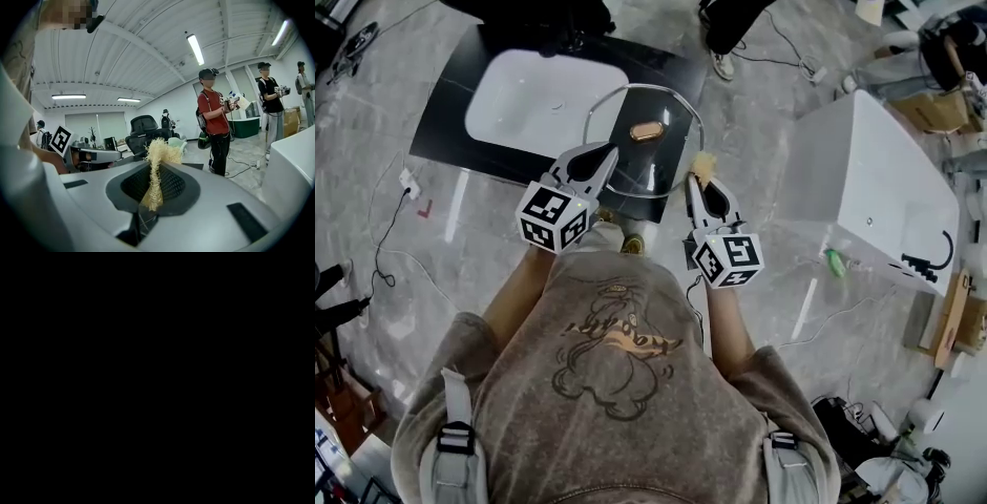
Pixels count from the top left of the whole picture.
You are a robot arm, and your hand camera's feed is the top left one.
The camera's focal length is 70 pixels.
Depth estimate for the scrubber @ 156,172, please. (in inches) 4
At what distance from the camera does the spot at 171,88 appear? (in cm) 332
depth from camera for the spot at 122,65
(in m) 1.57
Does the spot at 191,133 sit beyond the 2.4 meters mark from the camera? yep
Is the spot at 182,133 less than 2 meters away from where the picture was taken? nope
